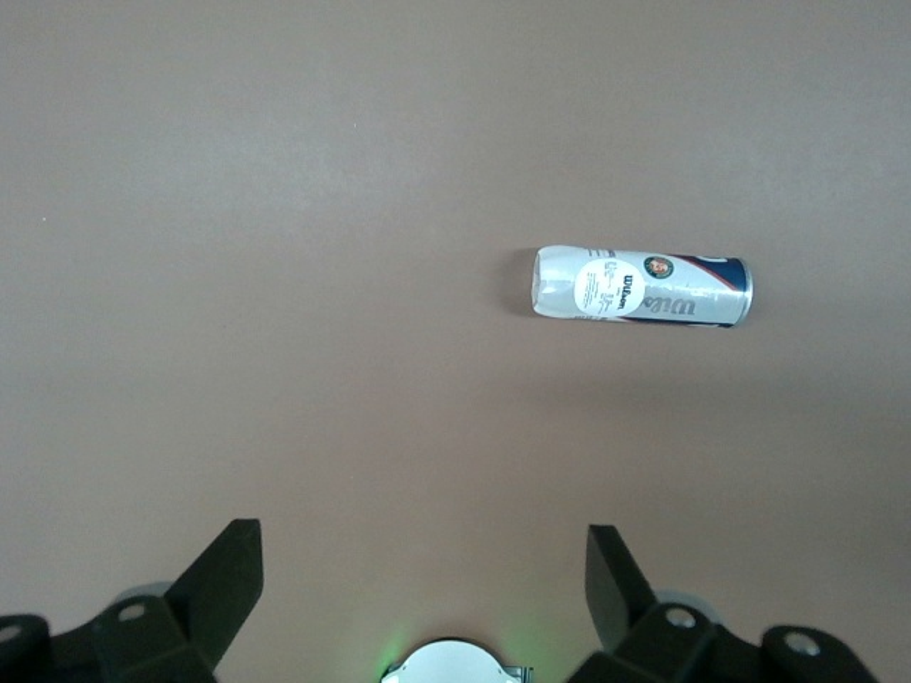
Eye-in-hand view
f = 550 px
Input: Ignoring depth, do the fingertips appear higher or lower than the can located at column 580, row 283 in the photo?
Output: lower
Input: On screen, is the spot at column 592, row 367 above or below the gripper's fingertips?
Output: above
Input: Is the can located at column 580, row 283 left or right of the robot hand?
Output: right
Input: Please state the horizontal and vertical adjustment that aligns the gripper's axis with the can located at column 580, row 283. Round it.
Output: right by 13 centimetres; up by 9 centimetres
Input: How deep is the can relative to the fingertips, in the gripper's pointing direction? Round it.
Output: 39 centimetres
